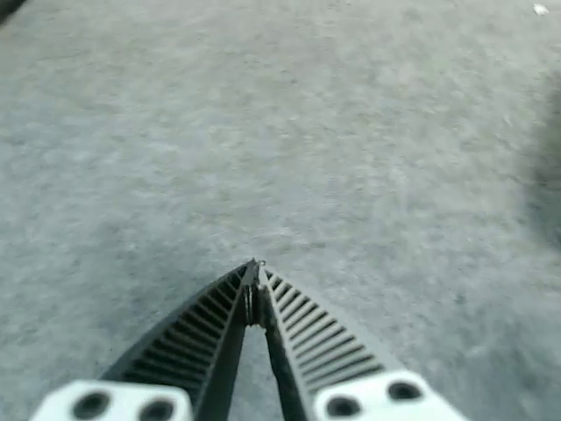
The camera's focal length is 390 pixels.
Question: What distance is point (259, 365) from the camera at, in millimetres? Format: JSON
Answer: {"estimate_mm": 185}

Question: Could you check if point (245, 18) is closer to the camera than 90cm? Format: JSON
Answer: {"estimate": true}

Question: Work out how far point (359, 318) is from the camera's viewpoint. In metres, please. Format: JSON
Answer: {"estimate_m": 0.192}

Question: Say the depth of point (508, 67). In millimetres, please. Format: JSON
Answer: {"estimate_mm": 293}

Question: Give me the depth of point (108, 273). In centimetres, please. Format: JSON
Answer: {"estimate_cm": 22.8}

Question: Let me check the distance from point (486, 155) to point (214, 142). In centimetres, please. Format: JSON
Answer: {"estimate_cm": 18.0}

